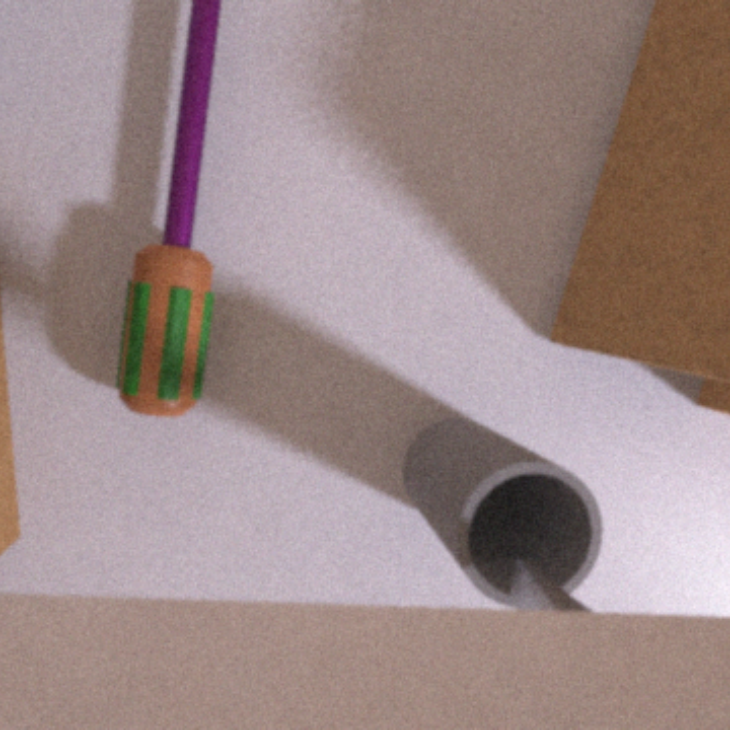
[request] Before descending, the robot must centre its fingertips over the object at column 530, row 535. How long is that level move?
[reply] 6 centimetres
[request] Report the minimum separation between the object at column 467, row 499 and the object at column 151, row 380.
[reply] 6 centimetres
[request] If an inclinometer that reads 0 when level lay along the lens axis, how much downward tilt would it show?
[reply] 80°
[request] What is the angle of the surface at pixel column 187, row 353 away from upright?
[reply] 37°
